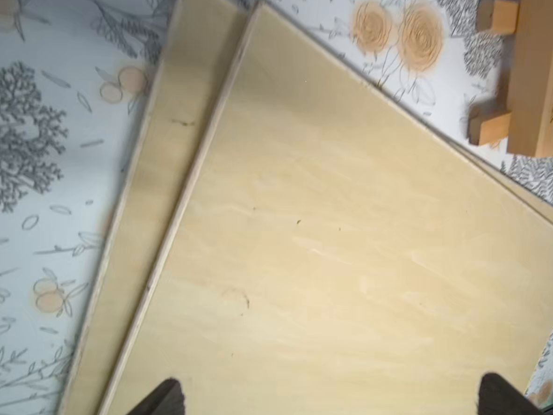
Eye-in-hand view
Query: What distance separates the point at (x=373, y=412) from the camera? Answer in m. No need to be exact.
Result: about 0.27 metres
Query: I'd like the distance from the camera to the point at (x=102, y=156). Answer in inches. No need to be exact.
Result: about 6 inches
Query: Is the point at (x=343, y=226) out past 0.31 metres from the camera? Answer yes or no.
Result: no
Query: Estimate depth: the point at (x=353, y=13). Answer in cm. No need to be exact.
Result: about 19 centimetres
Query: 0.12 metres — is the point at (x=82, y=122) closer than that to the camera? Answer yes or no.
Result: no
